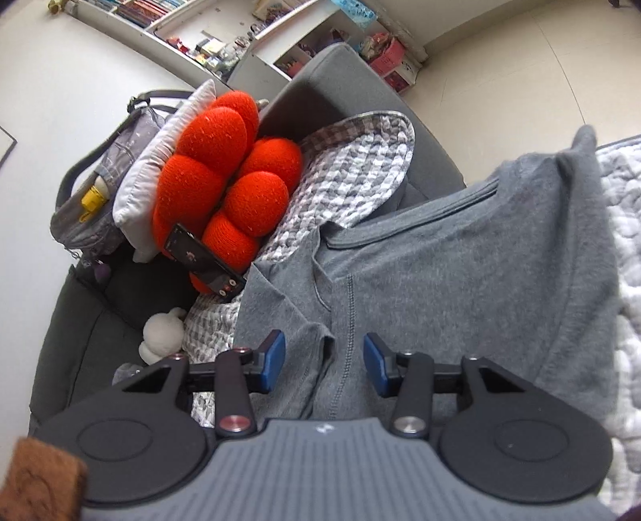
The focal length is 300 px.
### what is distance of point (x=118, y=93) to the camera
about 0.887 m

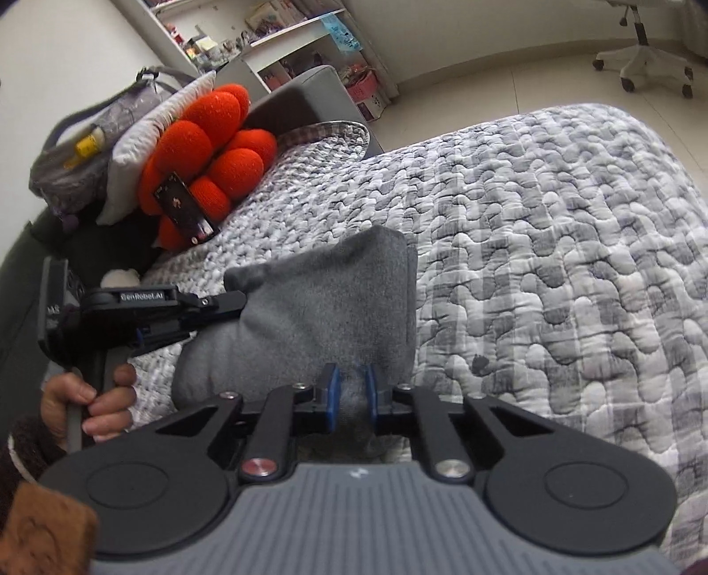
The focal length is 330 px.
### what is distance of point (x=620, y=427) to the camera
about 0.103 m

